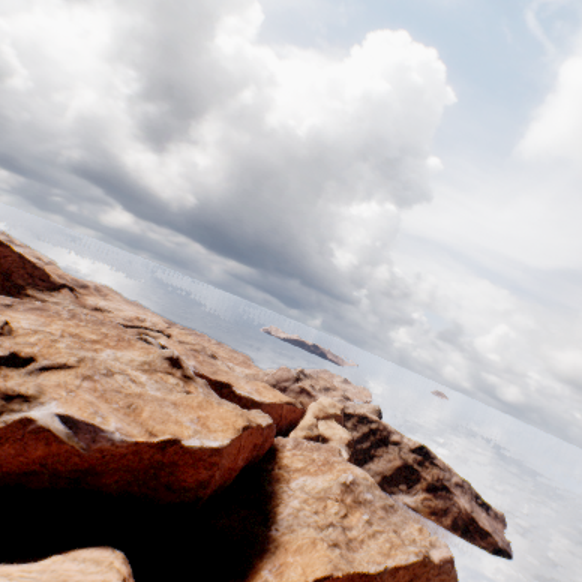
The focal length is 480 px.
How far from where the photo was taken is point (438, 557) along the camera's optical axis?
45775 mm

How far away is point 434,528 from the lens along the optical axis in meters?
73.4

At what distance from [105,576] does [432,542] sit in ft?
109

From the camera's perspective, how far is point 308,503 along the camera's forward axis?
53384mm

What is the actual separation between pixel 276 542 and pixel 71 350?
25893 millimetres

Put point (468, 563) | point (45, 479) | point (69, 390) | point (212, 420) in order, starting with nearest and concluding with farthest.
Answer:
point (45, 479), point (69, 390), point (212, 420), point (468, 563)

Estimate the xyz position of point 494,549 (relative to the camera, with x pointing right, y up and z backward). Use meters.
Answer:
(32.67, -41.45, -72.28)

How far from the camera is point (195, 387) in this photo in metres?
61.5

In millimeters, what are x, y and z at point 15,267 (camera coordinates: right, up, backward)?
(-38528, 3063, -74740)

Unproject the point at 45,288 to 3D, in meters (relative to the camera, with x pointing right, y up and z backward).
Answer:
(-37.04, 0.06, -80.12)

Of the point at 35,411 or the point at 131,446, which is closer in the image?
the point at 35,411

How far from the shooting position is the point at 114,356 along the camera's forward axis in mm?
60087

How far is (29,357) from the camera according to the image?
43.6 m

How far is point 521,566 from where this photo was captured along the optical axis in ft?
236

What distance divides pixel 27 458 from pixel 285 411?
4880 cm

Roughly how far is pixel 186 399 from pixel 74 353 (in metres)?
10.9

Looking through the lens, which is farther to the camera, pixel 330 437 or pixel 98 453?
pixel 330 437

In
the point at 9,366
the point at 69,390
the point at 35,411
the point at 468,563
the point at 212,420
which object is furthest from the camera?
the point at 468,563

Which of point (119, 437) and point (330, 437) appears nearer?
point (119, 437)

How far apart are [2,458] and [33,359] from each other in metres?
13.8

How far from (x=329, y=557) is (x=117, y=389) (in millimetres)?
24049

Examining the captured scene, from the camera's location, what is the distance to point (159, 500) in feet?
142

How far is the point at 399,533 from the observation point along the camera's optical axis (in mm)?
49847
